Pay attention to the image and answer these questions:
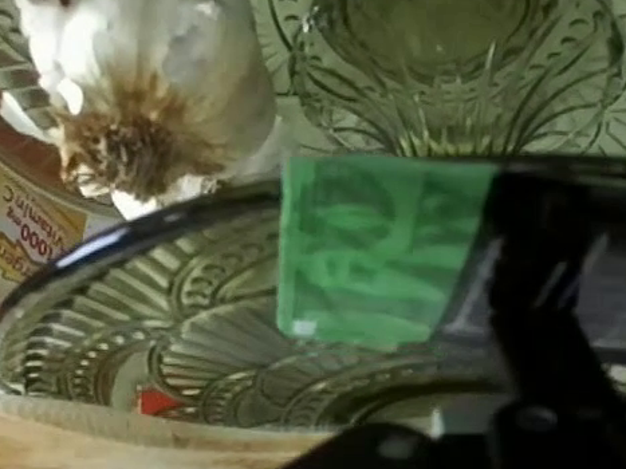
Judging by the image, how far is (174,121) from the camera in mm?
219

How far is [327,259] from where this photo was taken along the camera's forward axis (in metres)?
0.153

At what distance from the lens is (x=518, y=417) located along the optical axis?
12.7 centimetres

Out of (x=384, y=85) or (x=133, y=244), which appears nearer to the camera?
(x=133, y=244)

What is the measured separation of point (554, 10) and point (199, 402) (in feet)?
0.471

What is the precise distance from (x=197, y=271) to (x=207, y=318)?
0.057 feet

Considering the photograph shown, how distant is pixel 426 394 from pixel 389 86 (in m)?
0.112

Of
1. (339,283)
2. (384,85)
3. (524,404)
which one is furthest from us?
(384,85)

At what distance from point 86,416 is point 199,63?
0.261ft

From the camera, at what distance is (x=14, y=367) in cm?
20.7

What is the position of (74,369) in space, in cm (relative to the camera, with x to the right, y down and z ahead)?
(-5.0, 2.9, 20.9)

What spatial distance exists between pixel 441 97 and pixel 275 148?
6.6 cm

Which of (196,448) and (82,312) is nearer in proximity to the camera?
(82,312)

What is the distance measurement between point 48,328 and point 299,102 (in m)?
0.131

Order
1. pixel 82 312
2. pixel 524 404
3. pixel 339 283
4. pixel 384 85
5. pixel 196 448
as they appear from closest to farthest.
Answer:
1. pixel 524 404
2. pixel 339 283
3. pixel 82 312
4. pixel 196 448
5. pixel 384 85

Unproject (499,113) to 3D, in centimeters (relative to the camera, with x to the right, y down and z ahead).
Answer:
(5.5, -3.5, 28.7)

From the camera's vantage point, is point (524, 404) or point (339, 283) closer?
point (524, 404)

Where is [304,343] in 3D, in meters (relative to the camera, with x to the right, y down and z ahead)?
(-0.002, 0.022, 0.195)

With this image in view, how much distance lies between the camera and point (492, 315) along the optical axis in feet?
0.535

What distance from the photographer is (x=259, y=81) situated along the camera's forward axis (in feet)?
0.735

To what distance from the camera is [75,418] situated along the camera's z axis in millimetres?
212

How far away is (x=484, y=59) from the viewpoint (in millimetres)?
281

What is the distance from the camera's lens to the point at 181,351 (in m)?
0.201
